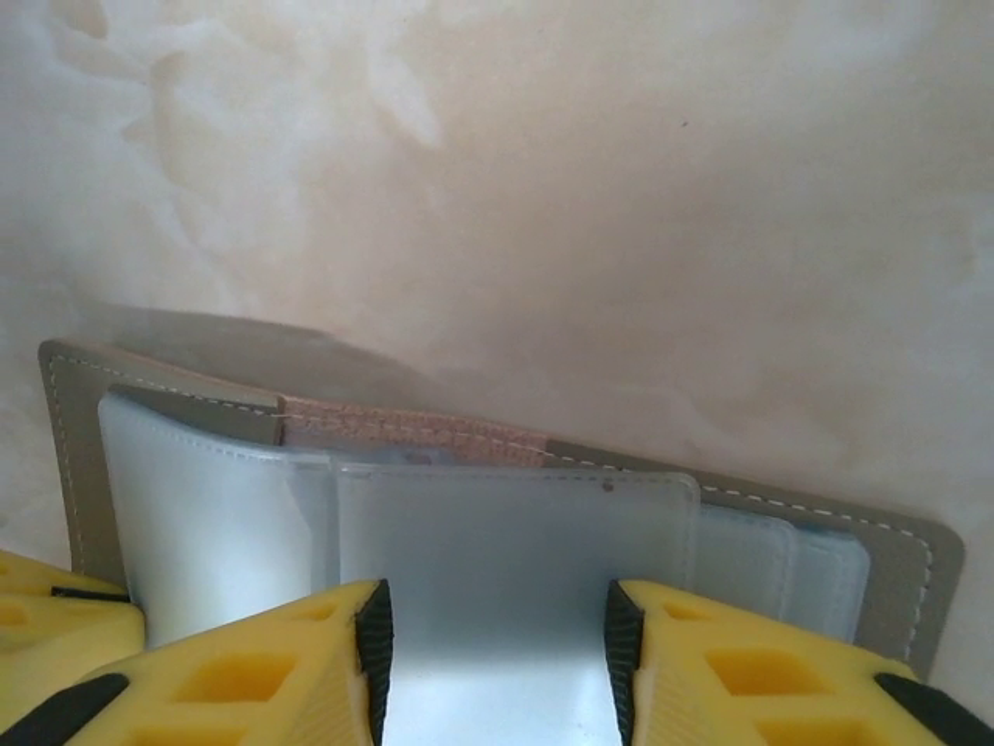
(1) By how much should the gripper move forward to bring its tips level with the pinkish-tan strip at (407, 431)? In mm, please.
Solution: 20 millimetres
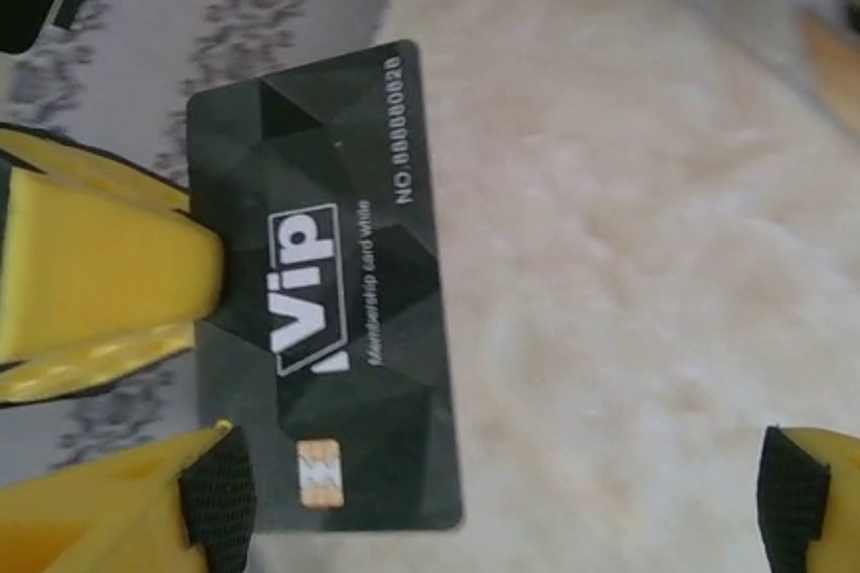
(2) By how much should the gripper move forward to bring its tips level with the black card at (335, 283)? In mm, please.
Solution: 50 millimetres
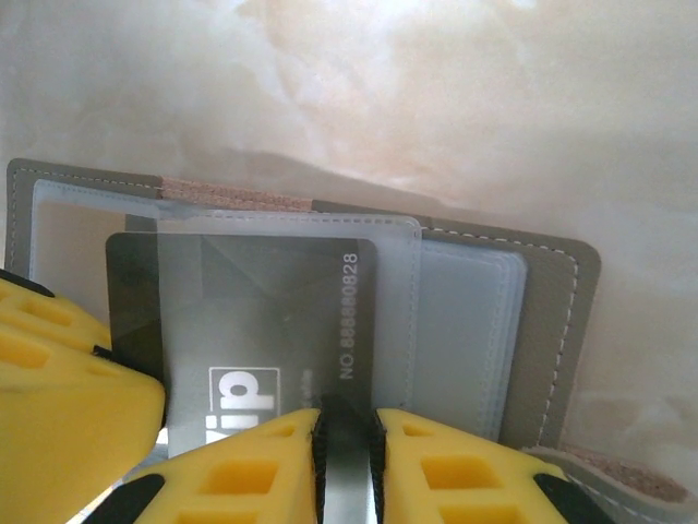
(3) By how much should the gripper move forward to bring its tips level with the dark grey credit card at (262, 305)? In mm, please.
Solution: 10 millimetres
